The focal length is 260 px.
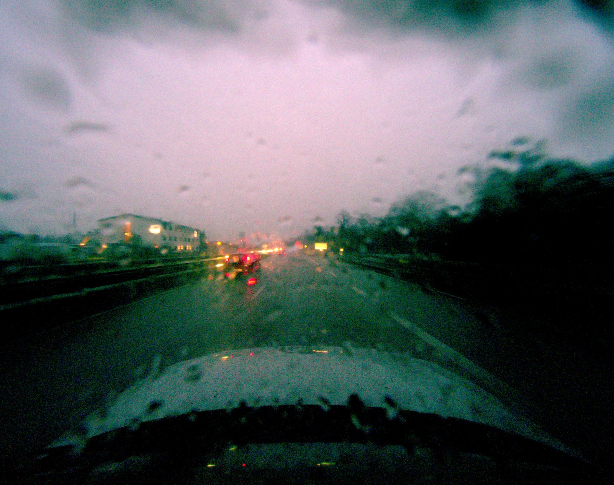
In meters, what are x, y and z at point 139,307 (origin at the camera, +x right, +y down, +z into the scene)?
(-4.55, 1.74, 6.81)

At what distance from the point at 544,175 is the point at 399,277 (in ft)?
46.3

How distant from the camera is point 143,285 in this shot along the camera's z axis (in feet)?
34.2

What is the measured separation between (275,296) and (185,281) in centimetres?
676

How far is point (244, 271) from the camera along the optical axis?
12540 mm

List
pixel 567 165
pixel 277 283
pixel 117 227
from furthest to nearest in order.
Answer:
pixel 117 227 > pixel 567 165 > pixel 277 283

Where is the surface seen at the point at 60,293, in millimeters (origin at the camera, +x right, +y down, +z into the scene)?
(-6348, 1297, 6370)

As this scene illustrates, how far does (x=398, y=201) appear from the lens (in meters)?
35.5

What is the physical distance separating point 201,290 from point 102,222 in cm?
7377

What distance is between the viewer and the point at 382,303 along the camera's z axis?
7421mm

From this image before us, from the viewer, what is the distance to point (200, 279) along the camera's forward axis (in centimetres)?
1177

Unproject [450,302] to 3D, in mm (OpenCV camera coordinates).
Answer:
(4201, 1756, 7792)

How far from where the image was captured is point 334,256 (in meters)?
66.9

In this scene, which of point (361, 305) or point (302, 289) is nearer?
point (361, 305)

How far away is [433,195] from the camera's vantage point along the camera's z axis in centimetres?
3805

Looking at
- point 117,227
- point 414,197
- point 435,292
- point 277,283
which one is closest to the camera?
point 435,292

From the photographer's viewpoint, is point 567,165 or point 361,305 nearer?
point 361,305

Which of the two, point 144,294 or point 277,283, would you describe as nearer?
point 144,294

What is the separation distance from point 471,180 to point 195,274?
116ft

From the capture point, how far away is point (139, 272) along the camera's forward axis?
9866 millimetres

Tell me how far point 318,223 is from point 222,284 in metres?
55.7

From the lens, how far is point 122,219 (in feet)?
216

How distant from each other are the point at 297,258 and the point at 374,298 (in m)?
59.4
